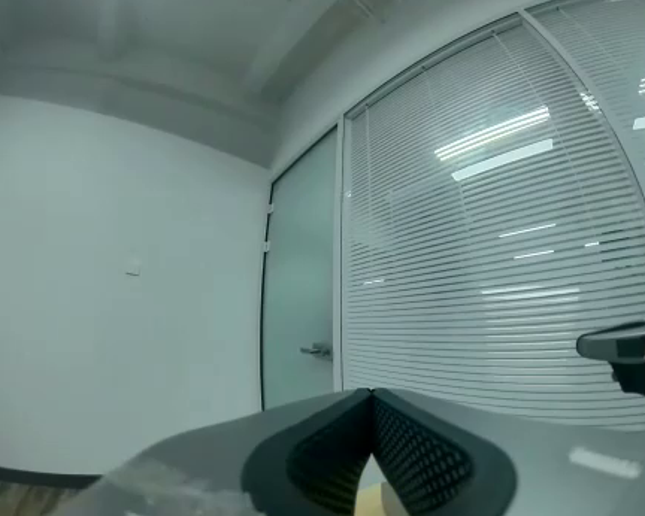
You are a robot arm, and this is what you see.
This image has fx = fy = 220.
How far is the point at (480, 336) from where the picture was taken? [cm] Say it as you would aloud. fifty-three centimetres
Quick one: how much further out is the point at (376, 136) than the point at (472, 206)? [cm] Say it as you would aloud. forty-two centimetres
Given the point at (488, 149) and the point at (290, 160), return the one farther from the camera. the point at (290, 160)
Please tell me the depth of the point at (356, 118) as seen from the camera. [cm] Say it as you would aloud. one hundred twenty-one centimetres
the depth at the point at (351, 299)? [cm] Say it as you would aloud. ninety-six centimetres
